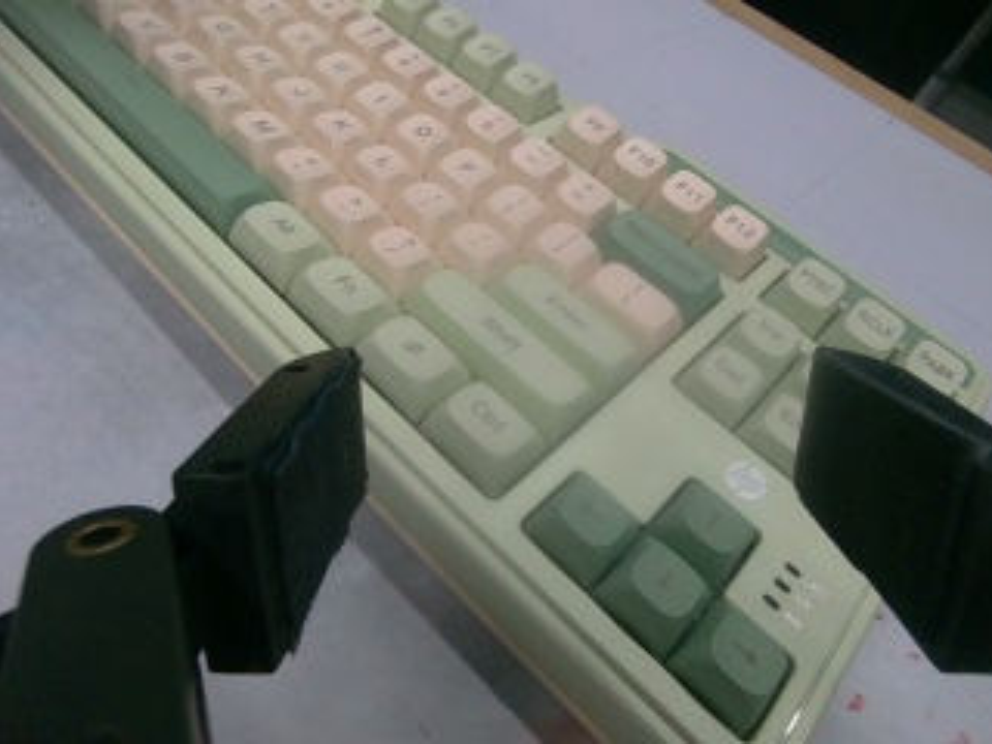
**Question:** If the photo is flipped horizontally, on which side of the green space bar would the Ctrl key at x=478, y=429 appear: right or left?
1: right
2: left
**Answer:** 2

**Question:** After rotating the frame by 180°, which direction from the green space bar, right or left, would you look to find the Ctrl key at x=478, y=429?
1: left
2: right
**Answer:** 1

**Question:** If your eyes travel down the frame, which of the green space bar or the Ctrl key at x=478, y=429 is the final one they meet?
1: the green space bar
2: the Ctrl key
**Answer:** 2

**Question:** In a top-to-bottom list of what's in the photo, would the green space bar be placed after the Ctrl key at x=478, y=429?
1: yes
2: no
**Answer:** 2

